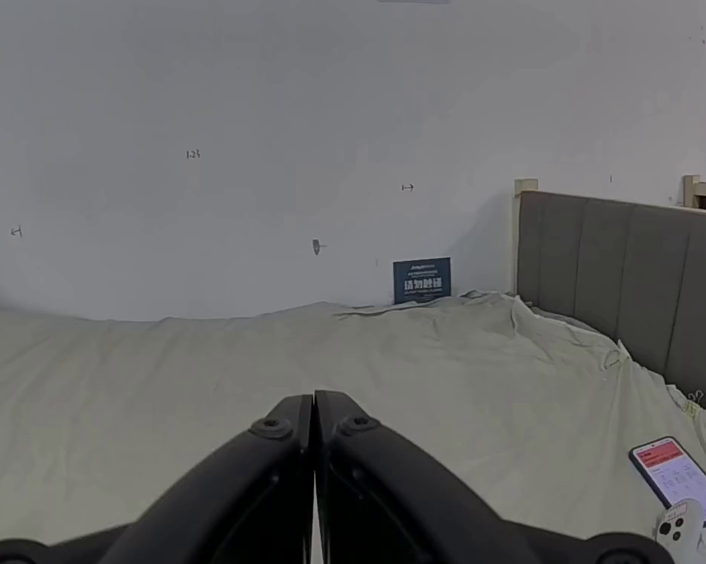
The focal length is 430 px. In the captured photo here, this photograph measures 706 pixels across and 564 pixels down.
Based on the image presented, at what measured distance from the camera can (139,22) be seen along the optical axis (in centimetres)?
98.0

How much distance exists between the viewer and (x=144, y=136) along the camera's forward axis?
107.3 centimetres

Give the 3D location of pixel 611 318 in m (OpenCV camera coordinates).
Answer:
(0.506, 0.088, 0.750)

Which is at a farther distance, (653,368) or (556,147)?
(556,147)

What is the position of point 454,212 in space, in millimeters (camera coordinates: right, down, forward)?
(302, -200, 1236)

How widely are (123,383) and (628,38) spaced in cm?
182.5

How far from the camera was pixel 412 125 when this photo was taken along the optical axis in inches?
45.55

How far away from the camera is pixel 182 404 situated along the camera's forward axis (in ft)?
2.277

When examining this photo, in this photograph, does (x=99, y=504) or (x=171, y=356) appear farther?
(x=171, y=356)

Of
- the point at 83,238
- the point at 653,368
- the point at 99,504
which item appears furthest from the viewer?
the point at 83,238

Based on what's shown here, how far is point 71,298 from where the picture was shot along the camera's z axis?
45.80 inches

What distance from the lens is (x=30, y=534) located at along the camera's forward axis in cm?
36.0

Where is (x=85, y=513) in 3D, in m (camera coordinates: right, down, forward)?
(-0.319, 0.304, 0.419)

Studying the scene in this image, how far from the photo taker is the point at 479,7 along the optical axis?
108.4cm

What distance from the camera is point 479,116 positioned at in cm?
117.2

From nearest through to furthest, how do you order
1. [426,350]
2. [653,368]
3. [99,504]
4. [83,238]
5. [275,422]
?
[275,422], [99,504], [653,368], [426,350], [83,238]

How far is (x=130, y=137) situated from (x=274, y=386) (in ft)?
2.735

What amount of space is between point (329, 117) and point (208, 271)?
0.560 m

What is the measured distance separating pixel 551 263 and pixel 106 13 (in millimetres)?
1436

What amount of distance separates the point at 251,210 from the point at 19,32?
0.999m

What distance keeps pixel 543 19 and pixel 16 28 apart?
1.739 m

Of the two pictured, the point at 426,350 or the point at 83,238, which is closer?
the point at 426,350

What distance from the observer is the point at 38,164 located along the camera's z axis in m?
1.046
